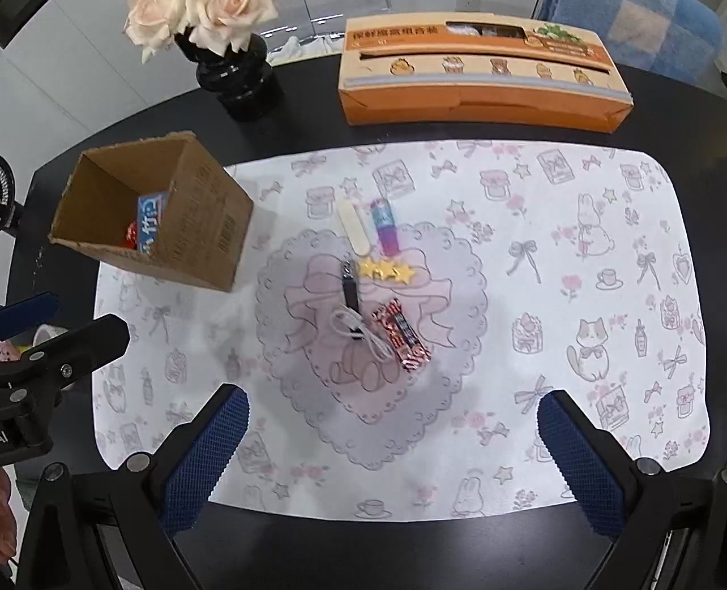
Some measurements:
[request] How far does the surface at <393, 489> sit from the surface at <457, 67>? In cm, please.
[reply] About 42.8 cm
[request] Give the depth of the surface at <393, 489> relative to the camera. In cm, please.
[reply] About 29.7 cm
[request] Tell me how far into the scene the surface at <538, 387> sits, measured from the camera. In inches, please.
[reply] About 11.6 in
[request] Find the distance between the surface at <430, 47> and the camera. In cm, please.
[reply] About 30.4 cm
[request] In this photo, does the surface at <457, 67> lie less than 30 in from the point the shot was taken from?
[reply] Yes
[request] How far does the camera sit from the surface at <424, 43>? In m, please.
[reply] About 0.307 m
